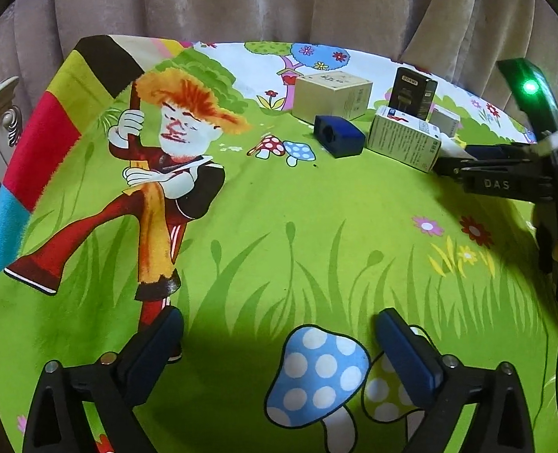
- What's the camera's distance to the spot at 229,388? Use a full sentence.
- The spot at 229,388 appears at a camera distance of 8.8 cm.
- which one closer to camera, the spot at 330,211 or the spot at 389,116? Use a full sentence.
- Comparing the spot at 330,211 and the spot at 389,116, the smaller distance from the camera belongs to the spot at 330,211.
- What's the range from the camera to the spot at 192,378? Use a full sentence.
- Seen from the camera, the spot at 192,378 lies at a depth of 8.9 cm.
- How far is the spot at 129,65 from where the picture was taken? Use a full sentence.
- In camera coordinates, the spot at 129,65 has a depth of 14.4 cm.
